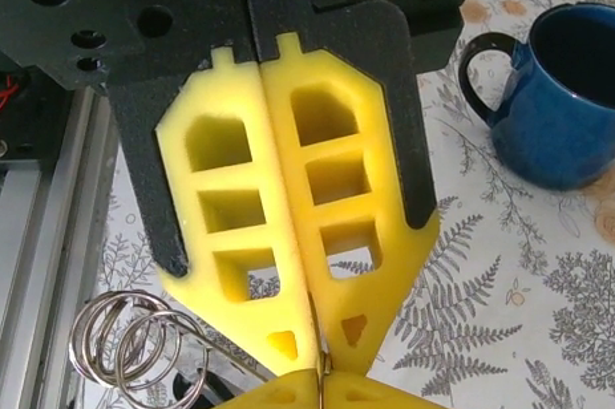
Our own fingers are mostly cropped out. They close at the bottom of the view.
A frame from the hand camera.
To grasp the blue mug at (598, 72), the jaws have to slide right.
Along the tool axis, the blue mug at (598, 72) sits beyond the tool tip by 11 inches.
